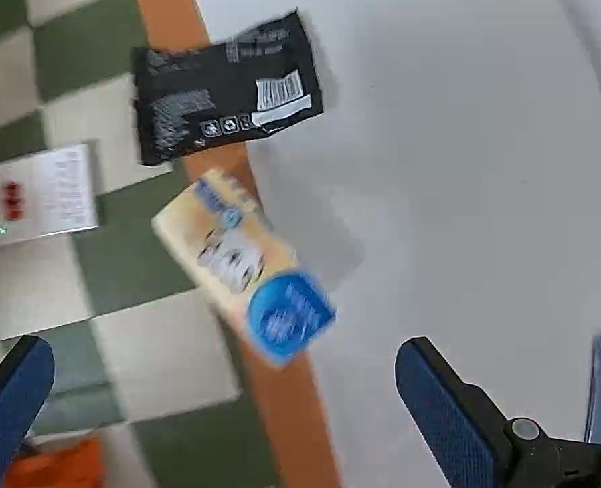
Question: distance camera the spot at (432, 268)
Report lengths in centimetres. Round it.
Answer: 26

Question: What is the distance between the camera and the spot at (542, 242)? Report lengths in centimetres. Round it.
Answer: 28

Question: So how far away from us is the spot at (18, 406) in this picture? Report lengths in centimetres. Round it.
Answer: 7

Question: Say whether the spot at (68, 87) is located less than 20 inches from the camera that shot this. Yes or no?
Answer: yes

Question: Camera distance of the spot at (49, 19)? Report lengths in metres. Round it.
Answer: 0.23

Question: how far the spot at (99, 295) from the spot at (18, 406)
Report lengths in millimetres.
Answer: 173

